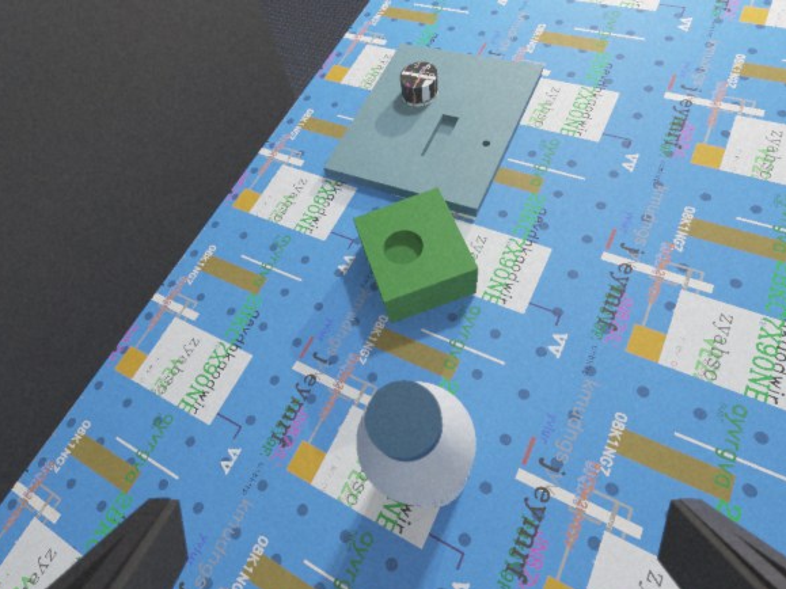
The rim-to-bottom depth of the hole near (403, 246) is 1 cm.
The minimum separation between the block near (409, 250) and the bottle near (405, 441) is 9 cm.
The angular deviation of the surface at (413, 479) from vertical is 25°.
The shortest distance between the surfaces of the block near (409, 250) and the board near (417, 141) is 1 cm.
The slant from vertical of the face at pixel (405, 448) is 90°.
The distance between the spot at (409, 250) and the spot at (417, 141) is 14 cm.
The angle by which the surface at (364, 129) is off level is 0°.
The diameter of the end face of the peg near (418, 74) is 4 cm.
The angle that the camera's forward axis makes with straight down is 28°.
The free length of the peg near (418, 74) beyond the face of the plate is 2 cm.
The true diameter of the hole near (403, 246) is 3 cm.
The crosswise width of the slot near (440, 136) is 2 cm.
